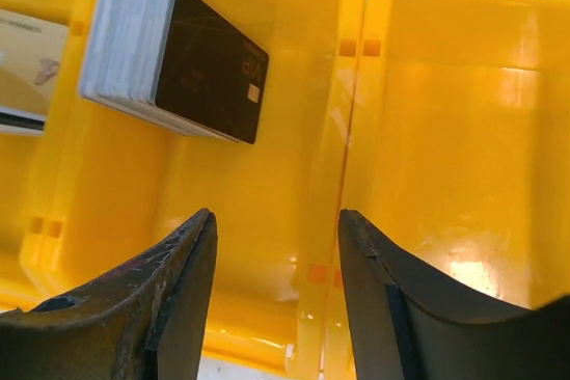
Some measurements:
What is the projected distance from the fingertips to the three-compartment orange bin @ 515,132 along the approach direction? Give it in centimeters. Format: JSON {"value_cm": 7.9}
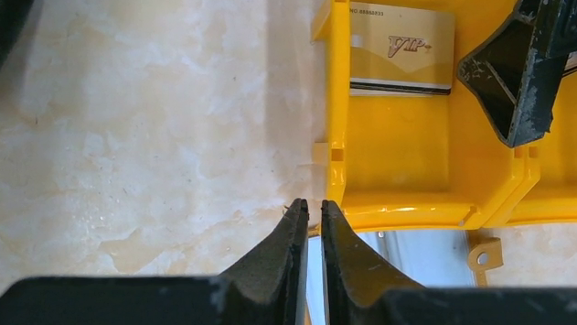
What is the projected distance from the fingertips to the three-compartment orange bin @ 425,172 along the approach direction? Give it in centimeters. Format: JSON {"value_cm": 11.1}
